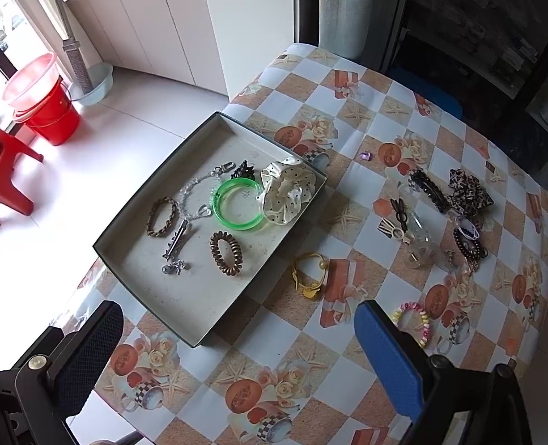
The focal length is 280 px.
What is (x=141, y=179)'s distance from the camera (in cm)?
107.3

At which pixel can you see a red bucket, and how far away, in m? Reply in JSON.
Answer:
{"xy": [51, 112], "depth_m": 0.970}

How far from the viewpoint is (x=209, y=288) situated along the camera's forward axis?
351mm

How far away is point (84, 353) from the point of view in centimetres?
6.9

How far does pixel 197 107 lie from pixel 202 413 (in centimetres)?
122.9

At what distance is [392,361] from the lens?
0.08m

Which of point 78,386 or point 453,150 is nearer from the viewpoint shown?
point 78,386

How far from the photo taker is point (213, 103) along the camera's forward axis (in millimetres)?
1188

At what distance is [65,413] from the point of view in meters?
0.05

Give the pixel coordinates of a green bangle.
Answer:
(239, 202)

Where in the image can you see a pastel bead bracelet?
(415, 322)

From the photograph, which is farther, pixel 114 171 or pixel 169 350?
pixel 114 171

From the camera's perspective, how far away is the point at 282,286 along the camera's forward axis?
1.168 feet

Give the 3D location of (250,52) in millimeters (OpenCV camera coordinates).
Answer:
(-52, -475, 664)

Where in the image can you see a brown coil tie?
[225,253]

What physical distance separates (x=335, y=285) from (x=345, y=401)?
0.16m

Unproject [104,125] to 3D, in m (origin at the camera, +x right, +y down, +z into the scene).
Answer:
(-0.888, -0.530, 1.197)

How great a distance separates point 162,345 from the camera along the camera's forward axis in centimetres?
32.6

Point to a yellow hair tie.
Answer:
(310, 273)

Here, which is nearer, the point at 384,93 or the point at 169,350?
the point at 169,350

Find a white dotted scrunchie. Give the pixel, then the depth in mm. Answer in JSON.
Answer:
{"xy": [287, 188], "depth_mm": 365}

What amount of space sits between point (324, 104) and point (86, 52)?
1558mm

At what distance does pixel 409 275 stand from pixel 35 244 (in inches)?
57.70
